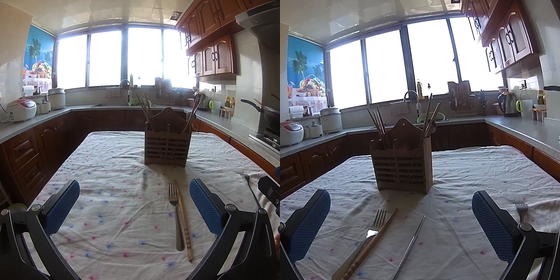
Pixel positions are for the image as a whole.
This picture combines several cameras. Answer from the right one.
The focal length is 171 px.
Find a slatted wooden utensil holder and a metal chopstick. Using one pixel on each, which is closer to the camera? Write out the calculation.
Slatted wooden utensil holder: pixel (402, 169), depth ≈ 42.0 cm
Metal chopstick: pixel (404, 258), depth ≈ 21.0 cm
Depths: 21.0 < 42.0
Closer: metal chopstick
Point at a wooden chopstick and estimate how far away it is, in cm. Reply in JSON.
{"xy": [366, 251], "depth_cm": 22.6}
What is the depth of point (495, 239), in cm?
6.9
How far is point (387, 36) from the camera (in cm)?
222.8
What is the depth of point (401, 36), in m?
2.156
